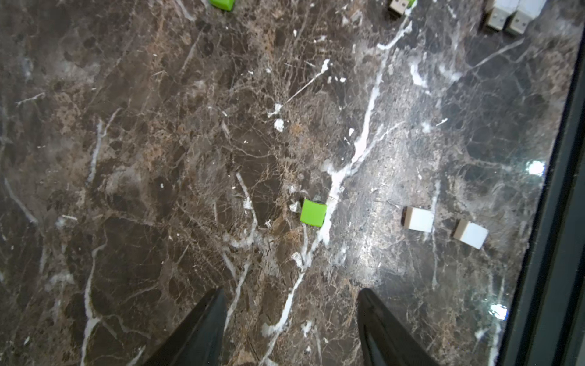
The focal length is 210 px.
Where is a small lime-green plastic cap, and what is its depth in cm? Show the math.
Location: (313, 210)
Edge pixels: (301, 210), (324, 216)
Apparent size = sqrt((324 - 301)^2 + (216 - 210)^2) = 24 px
True size ≈ 1.8 cm
Depth = focal length * true size / apparent size = 210 * 1.8 / 24 = 15.8 cm
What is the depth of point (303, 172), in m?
0.165
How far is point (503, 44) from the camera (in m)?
0.162
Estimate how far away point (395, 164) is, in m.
0.165
